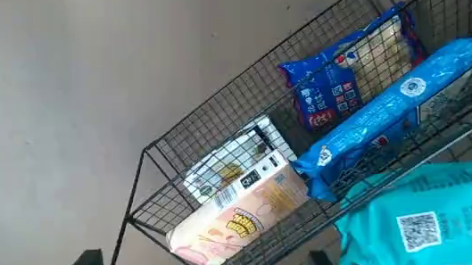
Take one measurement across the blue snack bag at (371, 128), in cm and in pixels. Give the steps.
True size ≈ 20.6 cm
Opposite edges: (311, 183), (470, 38)
Apparent size = √((470 − 311)² + (183 − 38)²) = 215 px
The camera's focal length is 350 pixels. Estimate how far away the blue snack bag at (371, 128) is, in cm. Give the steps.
Distance from the camera = focal length × true size ÷ apparent size = 350 × 20.6 ÷ 215 = 33.5 cm
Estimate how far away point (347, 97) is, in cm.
47.9
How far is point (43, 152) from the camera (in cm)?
57.2
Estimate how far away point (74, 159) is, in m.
0.571
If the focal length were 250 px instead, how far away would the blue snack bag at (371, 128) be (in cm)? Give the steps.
Distance from the camera = focal length × true size ÷ apparent size = 250 × 20.6 ÷ 215 = 24.0 cm
